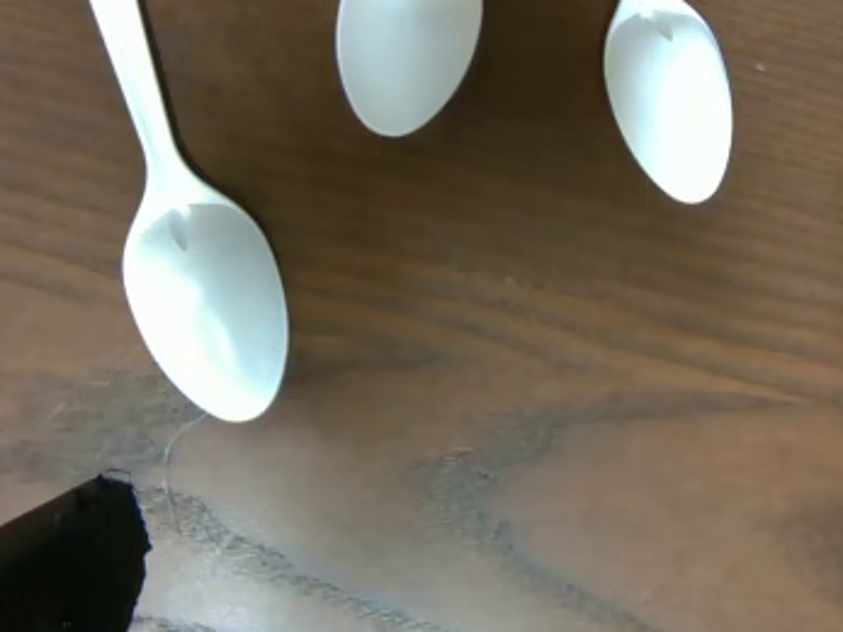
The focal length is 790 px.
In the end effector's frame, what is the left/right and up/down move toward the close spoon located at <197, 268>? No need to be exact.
8 cm to the left; 2 cm down.
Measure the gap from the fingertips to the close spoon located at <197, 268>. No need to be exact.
13 cm.
